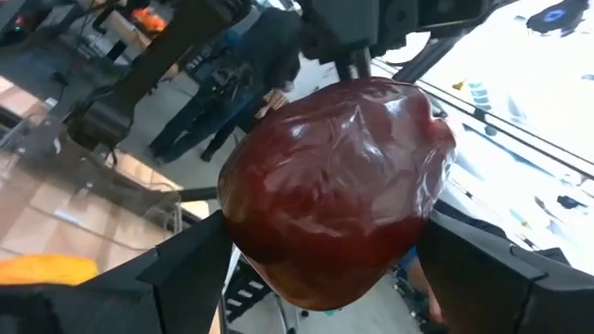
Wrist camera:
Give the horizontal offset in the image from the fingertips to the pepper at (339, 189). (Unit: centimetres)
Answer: right 0.1
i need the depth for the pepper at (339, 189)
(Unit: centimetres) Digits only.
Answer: 8.3
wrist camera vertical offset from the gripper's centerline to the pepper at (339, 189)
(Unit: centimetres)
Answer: up 2.2
